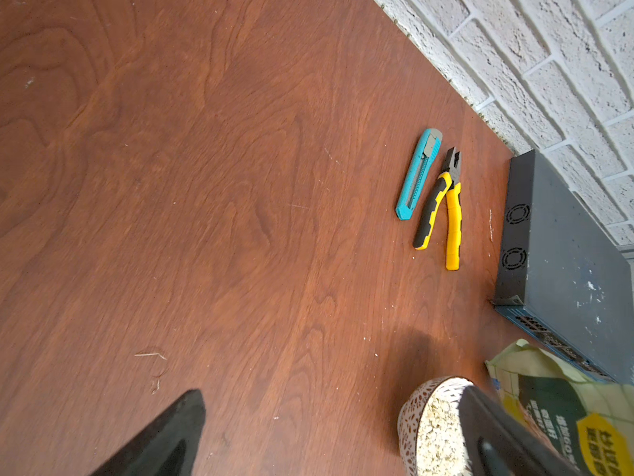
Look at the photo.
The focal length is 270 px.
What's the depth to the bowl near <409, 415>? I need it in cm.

24.1 cm

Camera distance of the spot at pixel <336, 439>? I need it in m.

0.248 m

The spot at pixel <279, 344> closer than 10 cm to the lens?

no

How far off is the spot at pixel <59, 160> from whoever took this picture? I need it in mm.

201 mm

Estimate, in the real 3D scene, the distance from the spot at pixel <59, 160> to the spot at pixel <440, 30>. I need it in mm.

511 mm

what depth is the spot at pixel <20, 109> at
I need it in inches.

7.8 in

